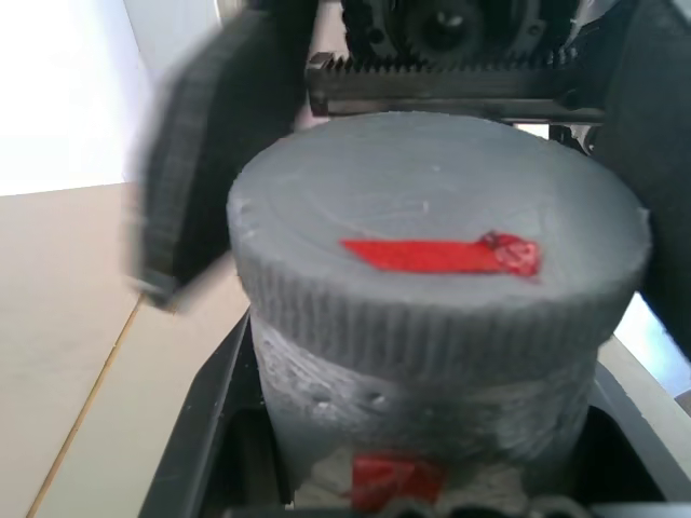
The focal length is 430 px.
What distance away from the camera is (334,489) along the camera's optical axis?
0.060 meters

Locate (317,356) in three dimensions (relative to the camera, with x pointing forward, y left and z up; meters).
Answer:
(0.056, 0.004, -0.013)

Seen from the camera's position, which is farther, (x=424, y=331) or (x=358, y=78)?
(x=358, y=78)

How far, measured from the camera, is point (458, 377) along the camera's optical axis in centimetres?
5.3

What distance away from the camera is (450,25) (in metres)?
0.087

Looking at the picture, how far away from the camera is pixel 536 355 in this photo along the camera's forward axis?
2.03 inches

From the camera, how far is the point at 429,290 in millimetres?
49

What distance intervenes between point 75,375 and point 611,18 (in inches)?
14.58

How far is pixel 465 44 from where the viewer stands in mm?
87

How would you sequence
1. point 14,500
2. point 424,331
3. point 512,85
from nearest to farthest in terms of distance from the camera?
1. point 424,331
2. point 512,85
3. point 14,500

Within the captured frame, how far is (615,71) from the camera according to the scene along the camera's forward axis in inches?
2.83

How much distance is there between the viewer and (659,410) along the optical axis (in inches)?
9.55

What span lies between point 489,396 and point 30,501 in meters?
0.293

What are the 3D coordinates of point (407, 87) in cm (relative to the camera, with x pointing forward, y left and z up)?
(9.1, -1.3, 3.7)

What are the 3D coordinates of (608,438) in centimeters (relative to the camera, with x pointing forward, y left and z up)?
(6.1, -3.8, -2.6)

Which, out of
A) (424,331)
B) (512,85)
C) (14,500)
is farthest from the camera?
(14,500)

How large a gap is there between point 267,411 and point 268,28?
0.060 meters

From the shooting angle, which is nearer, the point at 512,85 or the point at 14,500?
the point at 512,85

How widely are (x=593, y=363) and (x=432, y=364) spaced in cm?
2.7

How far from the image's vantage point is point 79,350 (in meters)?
0.337

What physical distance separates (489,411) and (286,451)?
3.0 centimetres

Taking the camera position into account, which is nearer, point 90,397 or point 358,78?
point 358,78

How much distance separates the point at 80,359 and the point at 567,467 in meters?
0.360
